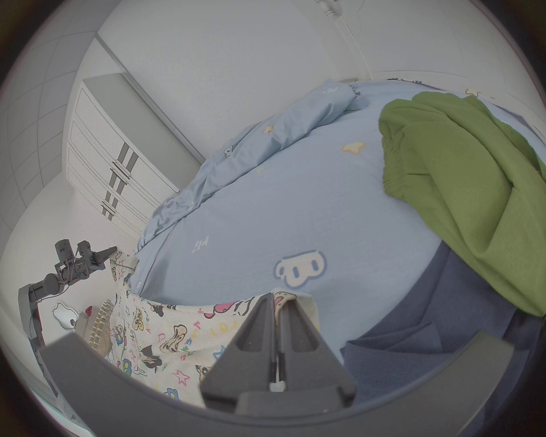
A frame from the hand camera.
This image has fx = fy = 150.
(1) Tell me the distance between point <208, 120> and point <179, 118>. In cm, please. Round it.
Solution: approximately 32 cm
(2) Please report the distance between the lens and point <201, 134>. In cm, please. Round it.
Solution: approximately 127 cm
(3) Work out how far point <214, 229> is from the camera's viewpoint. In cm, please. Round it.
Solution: approximately 29 cm
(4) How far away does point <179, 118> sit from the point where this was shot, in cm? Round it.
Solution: approximately 112 cm
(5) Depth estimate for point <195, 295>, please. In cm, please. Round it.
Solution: approximately 19 cm
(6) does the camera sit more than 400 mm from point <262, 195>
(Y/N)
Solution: N
